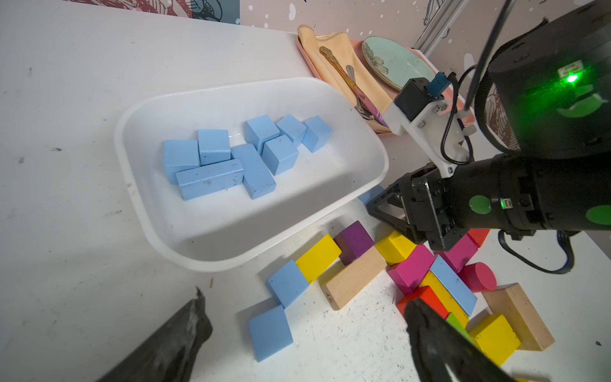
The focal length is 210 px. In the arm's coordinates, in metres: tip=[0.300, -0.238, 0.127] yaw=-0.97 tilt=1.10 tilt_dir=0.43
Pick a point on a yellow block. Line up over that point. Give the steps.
Yellow block: at (319, 258)
Going straight down, the gripper lands at: (264, 325)
Error right in the image ≈ 0.050 m
Error up in the image ≈ 0.055 m
Image right, in the arm's axes = (cos(yaw), sin(yaw)) = (cos(-0.97), sin(-0.97)) = (0.565, -0.825)
Image up, in the arm's axes = (-sin(yaw), cos(yaw)) = (0.825, 0.565)
Move = error right × image right + error up × image up = 0.050 × (0.565, -0.825) + 0.055 × (0.825, 0.565) = (0.074, -0.010) m
Goal = tip + move = (0.300, -0.238) + (0.074, -0.010) = (0.374, -0.248) m
Distance to move = √(0.074² + (-0.010)²) = 0.075 m
Lined up before moving (within 0.02 m)? 0.075 ≥ 0.02, so no
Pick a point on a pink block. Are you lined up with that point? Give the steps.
Pink block: at (408, 272)
Going straight down, the gripper lands at: (264, 325)
Error right in the image ≈ 0.155 m
Error up in the image ≈ 0.049 m
Image right, in the arm's axes = (cos(yaw), sin(yaw)) = (cos(-0.97), sin(-0.97)) = (0.565, -0.825)
Image up, in the arm's axes = (-sin(yaw), cos(yaw)) = (0.825, 0.565)
Move = error right × image right + error up × image up = 0.155 × (0.565, -0.825) + 0.049 × (0.825, 0.565) = (0.128, -0.100) m
Goal = tip + move = (0.300, -0.238) + (0.128, -0.100) = (0.428, -0.338) m
Distance to move = √(0.128² + (-0.100)²) = 0.162 m
Lined up (within 0.02 m)? 0.162 ≥ 0.02, so no
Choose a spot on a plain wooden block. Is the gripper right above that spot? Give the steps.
Plain wooden block: at (508, 301)
Going straight down, the gripper lands at: (264, 325)
Error right in the image ≈ 0.279 m
Error up in the image ≈ 0.026 m
Image right, in the arm's axes = (cos(yaw), sin(yaw)) = (cos(-0.97), sin(-0.97)) = (0.565, -0.825)
Image up, in the arm's axes = (-sin(yaw), cos(yaw)) = (0.825, 0.565)
Move = error right × image right + error up × image up = 0.279 × (0.565, -0.825) + 0.026 × (0.825, 0.565) = (0.179, -0.215) m
Goal = tip + move = (0.300, -0.238) + (0.179, -0.215) = (0.479, -0.453) m
Distance to move = √(0.179² + (-0.215)²) = 0.280 m
Lined up (within 0.02 m)? 0.280 ≥ 0.02, so no
